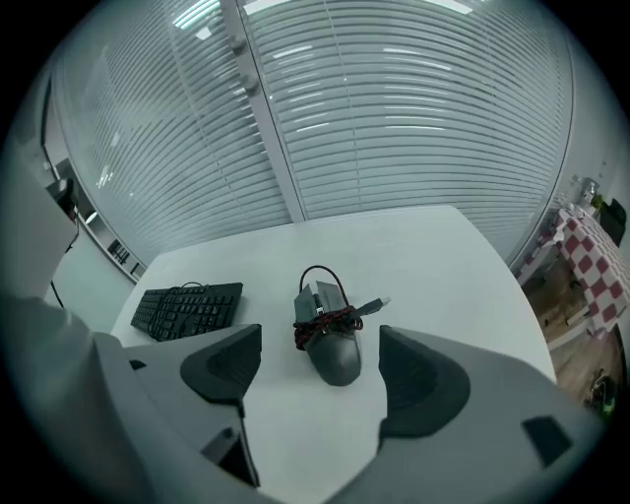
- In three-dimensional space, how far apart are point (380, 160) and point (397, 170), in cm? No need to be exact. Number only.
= 7
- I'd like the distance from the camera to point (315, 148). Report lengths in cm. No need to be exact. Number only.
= 41
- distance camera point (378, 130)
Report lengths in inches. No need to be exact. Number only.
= 14
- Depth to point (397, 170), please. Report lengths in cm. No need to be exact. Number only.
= 44
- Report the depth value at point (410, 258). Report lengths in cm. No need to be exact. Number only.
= 33
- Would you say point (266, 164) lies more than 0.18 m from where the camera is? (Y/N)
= Y.
